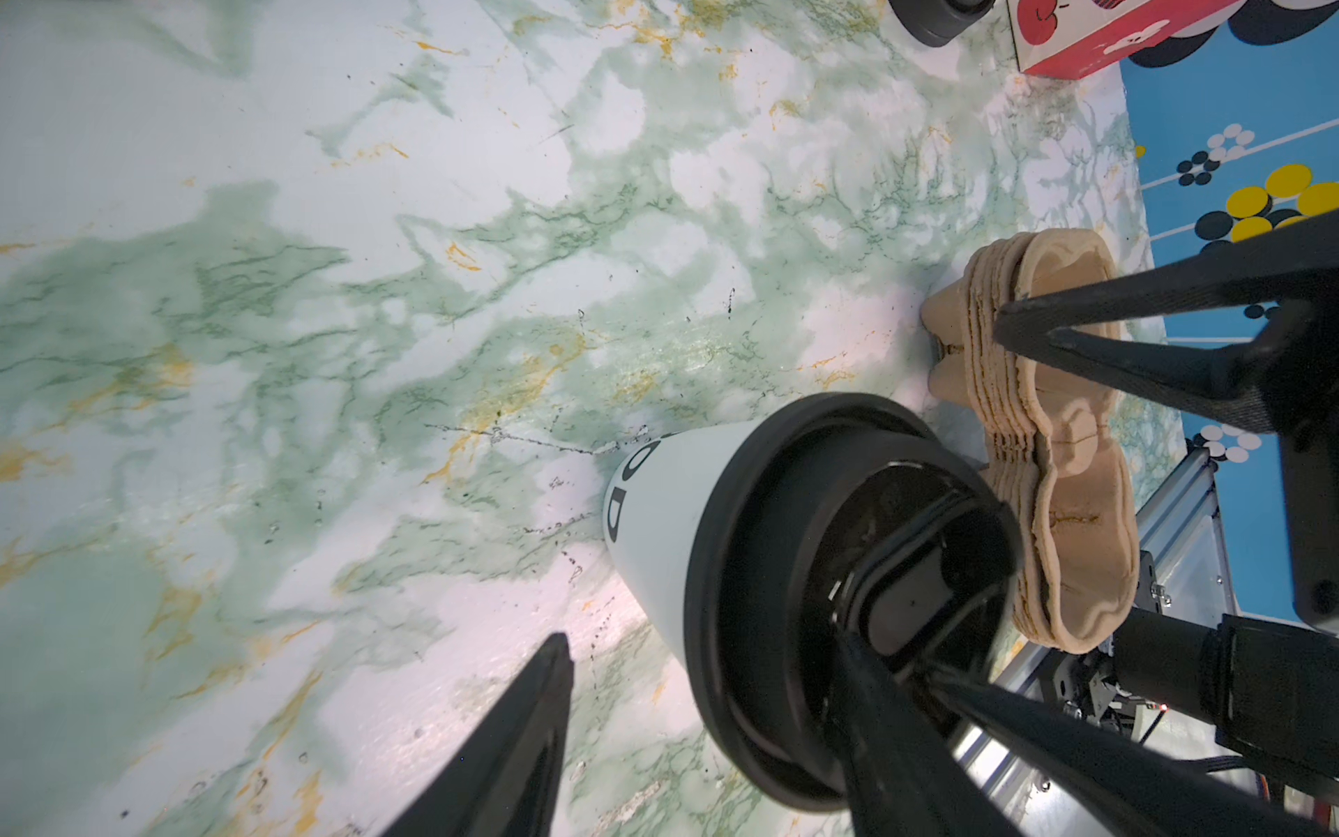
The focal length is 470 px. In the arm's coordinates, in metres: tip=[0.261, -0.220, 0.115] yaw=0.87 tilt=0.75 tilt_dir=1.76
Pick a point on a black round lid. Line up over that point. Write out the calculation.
Black round lid: at (797, 579)
Going straight down, the gripper lands at: (691, 658)
Error right in the image ≈ 0.013 m
Error up in the image ≈ 0.017 m
Image right, in the arm's axes = (cos(yaw), sin(yaw)) = (cos(0.87), sin(0.87)) = (0.645, 0.764)
Image up, in the arm's axes = (-sin(yaw), cos(yaw)) = (-0.764, 0.645)
Move = error right × image right + error up × image up = 0.013 × (0.645, 0.764) + 0.017 × (-0.764, 0.645) = (-0.005, 0.021) m
Target = tip + move = (0.261, -0.220) + (-0.005, 0.021) = (0.256, -0.199) m
Length of the move = √((-0.005)² + 0.021²) = 0.022 m
Lined up before the move (within 0.02 m)? 0.022 ≥ 0.02, so no
